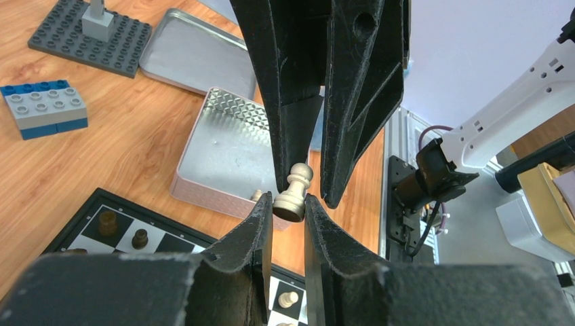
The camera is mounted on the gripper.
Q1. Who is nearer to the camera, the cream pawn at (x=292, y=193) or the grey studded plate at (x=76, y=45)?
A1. cream pawn

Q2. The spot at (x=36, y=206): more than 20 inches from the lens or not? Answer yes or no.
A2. no

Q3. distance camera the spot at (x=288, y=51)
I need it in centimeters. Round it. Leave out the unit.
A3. 14

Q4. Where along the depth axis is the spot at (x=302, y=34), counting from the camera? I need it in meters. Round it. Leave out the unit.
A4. 0.15

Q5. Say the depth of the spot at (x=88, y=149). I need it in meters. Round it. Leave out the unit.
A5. 0.35

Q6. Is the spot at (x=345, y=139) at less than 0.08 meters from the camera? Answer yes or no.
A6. no

